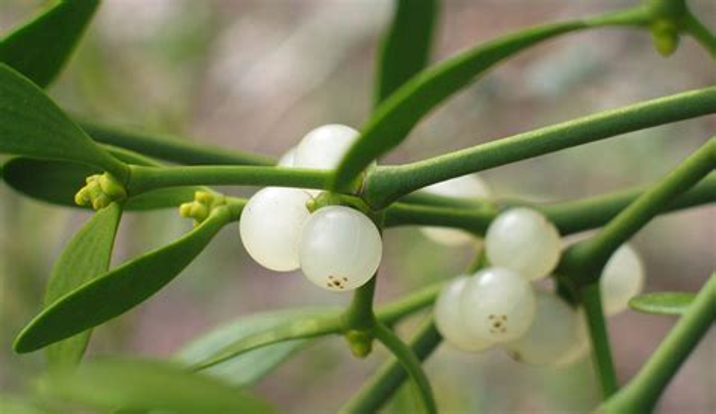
closer one (the berry cluster near (x=520, y=301), the white berry near (x=340, y=248)) - The white berry
the yellow-green bud near (x=100, y=192) camera distance - 17.9 cm
the berry cluster near (x=520, y=301) grasp width - 2.6 cm
